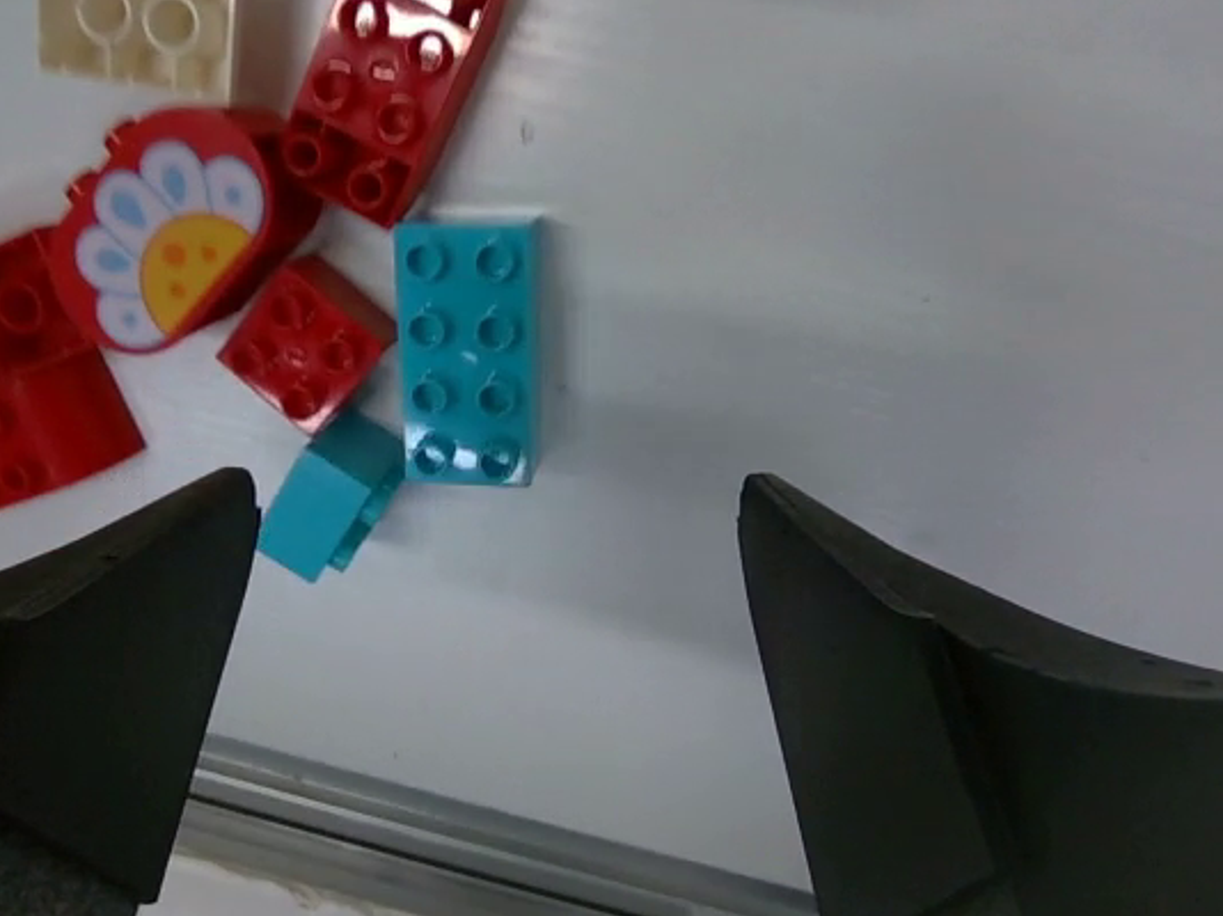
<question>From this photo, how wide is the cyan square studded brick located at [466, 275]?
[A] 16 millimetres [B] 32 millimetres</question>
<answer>[B] 32 millimetres</answer>
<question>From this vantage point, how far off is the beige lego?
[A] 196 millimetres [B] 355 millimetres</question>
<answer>[A] 196 millimetres</answer>
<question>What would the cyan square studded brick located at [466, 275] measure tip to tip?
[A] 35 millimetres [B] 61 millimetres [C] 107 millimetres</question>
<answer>[B] 61 millimetres</answer>
